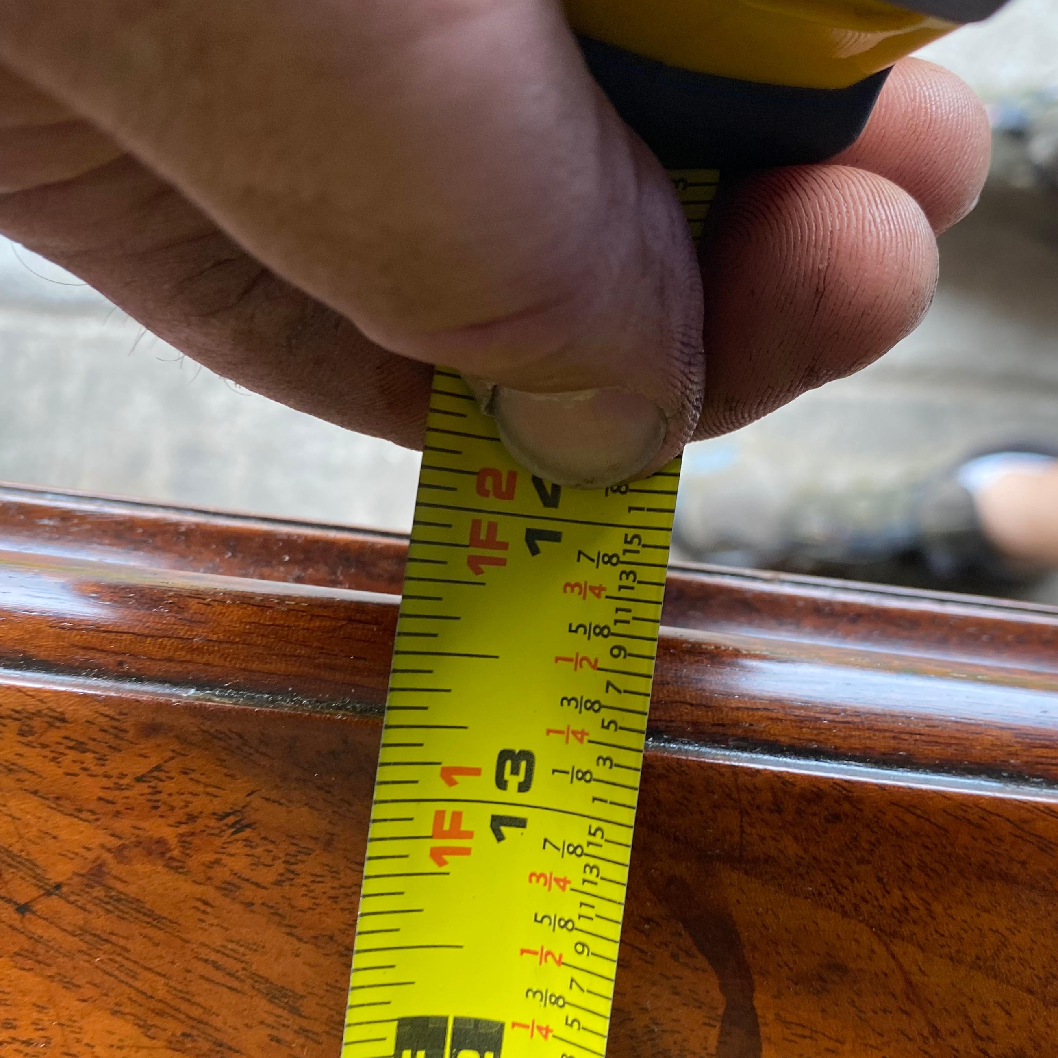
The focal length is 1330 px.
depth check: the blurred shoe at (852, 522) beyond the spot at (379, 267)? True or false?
True
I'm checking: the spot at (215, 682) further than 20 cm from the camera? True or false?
True
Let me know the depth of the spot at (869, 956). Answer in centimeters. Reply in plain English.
The camera sees the spot at (869, 956) at a depth of 34.8 cm.
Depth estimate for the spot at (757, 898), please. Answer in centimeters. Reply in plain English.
From where the picture was taken, the spot at (757, 898) is about 34.8 cm away.
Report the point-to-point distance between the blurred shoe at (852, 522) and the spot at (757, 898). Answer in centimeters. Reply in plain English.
The direct distance between the blurred shoe at (852, 522) and the spot at (757, 898) works out to 61.8 cm.
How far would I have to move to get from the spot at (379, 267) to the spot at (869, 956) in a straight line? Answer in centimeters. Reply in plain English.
The spot at (869, 956) lies at a distance from the spot at (379, 267) of about 21.4 cm.
